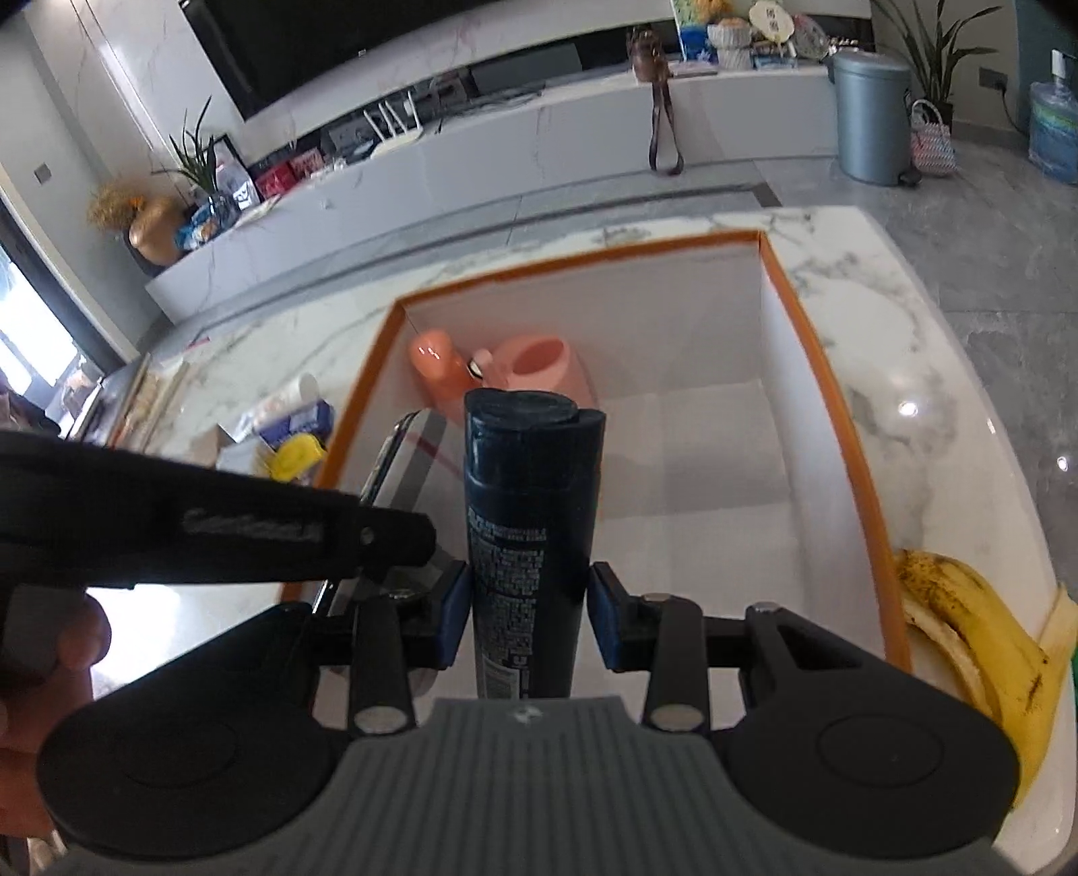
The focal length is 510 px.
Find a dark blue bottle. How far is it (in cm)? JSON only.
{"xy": [533, 499], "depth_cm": 10.6}
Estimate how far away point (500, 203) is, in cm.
160.3
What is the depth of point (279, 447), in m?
0.419
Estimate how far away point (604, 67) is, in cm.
142.6
